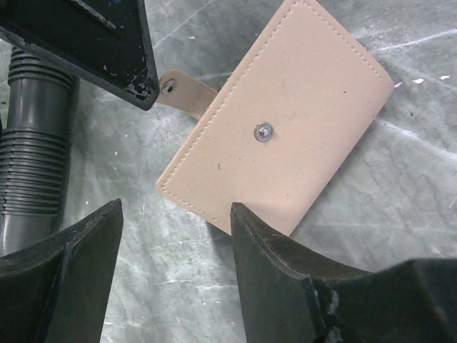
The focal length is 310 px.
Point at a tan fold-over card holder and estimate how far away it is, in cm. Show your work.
Pixel: (308, 85)
Edge pixels: (212, 223), (348, 33)
Span in pixels = √((348 - 212)² + (223 - 33)²) = 234 px
Actual span ≈ 10.4 cm
Depth = focal length × actual span / span in pixels = 310 × 10.4 / 234 = 13.8 cm
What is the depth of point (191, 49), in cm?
21.6
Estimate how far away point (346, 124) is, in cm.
14.5
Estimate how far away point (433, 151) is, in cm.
15.0
